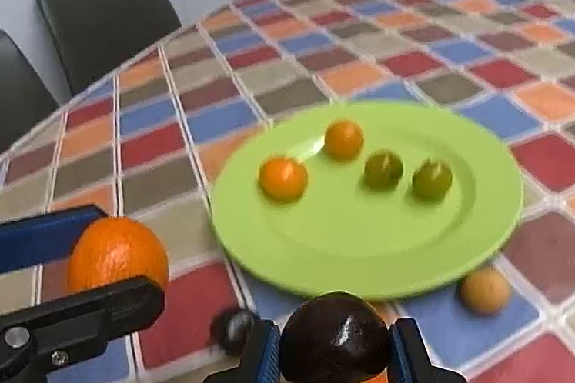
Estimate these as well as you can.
(1) Does the tan round fruit at pixel [484, 290] come in narrower than 10mm?
[A] Yes
[B] No
Solution: [B]
(2) Toward the tan round fruit at pixel [484, 290]: must the dark purple fruit at pixel [336, 342] shift left or right in the frame?
[A] right
[B] left
Solution: [A]
(3) Against the dark purple fruit at pixel [336, 342], is the tan round fruit at pixel [484, 290] farther from or nearer to the camera? Choose farther or closer.
[A] closer
[B] farther
Solution: [B]
